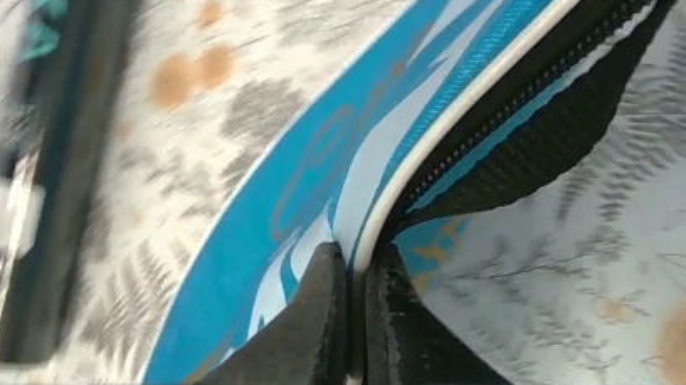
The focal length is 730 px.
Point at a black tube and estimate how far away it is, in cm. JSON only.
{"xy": [71, 61], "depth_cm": 49.1}
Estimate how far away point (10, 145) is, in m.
0.489
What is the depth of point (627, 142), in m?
0.329
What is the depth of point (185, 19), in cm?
50.1
